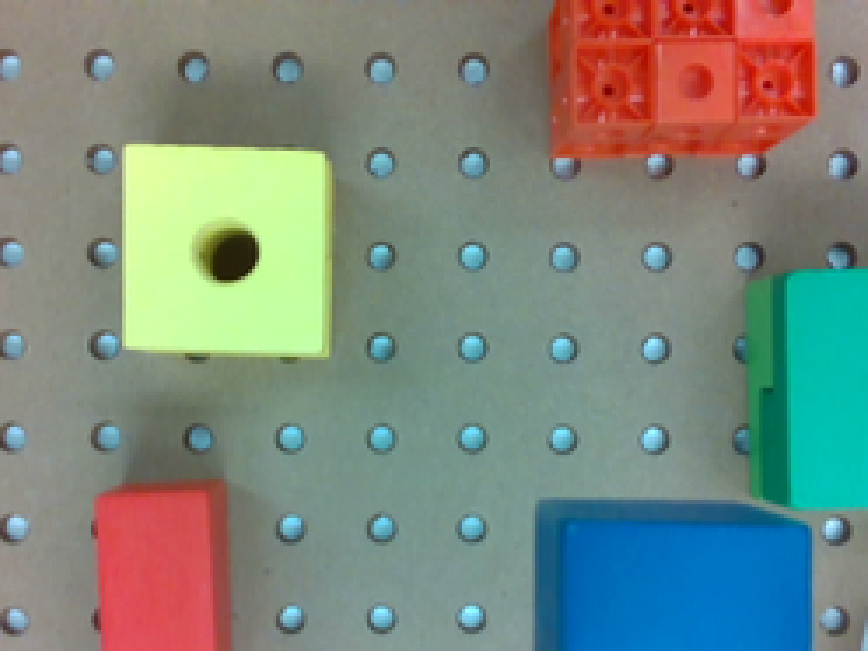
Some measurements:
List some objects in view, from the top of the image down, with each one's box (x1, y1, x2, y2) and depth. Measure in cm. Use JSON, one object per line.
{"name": "orange-red plastic cube block", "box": [550, 0, 819, 158], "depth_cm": 26.1}
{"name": "red rectangular block", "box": [654, 38, 738, 133], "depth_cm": 26.0}
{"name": "red rectangular block", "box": [553, 42, 654, 158], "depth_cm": 26.0}
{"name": "red rectangular block", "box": [738, 42, 819, 133], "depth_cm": 26.4}
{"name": "yellow block", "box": [122, 144, 332, 357], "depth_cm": 29.2}

